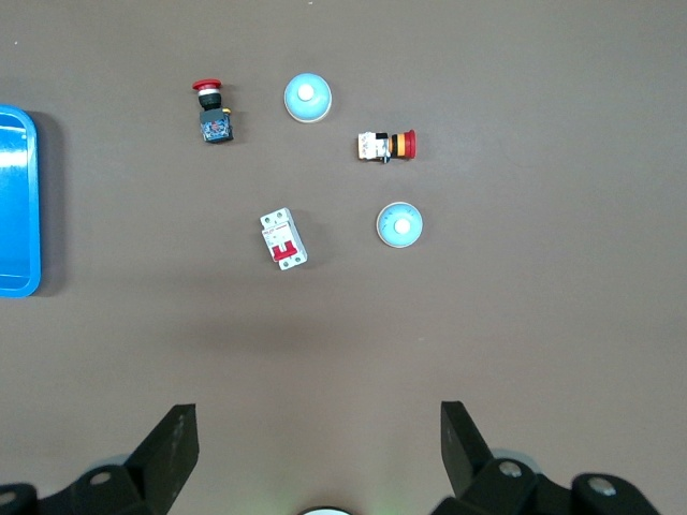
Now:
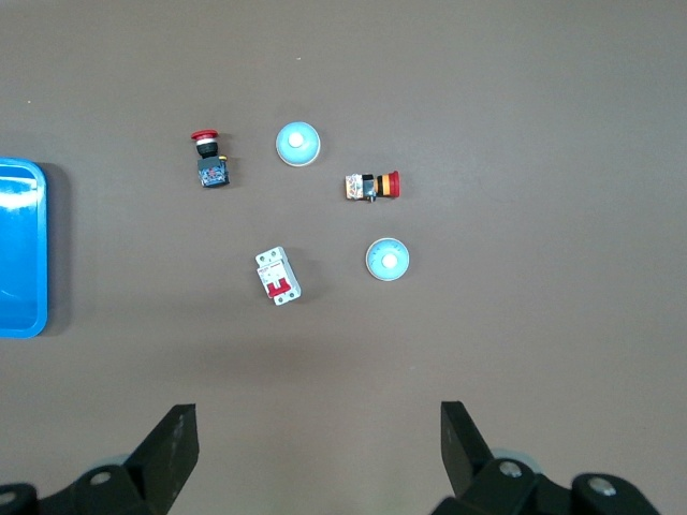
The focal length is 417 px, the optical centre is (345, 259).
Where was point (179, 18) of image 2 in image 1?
out of view
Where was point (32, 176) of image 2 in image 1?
[22, 125]
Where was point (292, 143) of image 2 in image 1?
[302, 96]
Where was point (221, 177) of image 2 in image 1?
[225, 132]
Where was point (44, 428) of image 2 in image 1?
[40, 391]
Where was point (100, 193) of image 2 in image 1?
[95, 146]
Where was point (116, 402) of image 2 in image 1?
[113, 367]
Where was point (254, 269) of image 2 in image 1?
[259, 231]
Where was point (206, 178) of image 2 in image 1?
[209, 132]
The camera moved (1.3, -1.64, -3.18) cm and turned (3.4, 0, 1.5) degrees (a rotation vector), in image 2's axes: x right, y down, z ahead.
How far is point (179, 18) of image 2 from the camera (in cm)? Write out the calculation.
In image 1: out of view, so can't triangulate
Estimated depth: about 60.0 cm
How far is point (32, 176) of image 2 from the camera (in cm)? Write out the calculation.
In image 1: (22, 125)
Lens distortion: small
With the camera's turn undone = (22, 125) rotated by (-3.4, 0, -1.5) degrees = (24, 160)
Disparity in y = 160 - 176 = -16 px
Pixels from centre = 160 - 259 = -99 px
Depth = (focal length * move down - pixels from centre * move ahead) / disparity = (417 * (-1.64) - (-99) * (-3.18)) / (-16) = (-683.88 - 314.82) / (-16) = -998.7 / (-16) = 62.4 cm
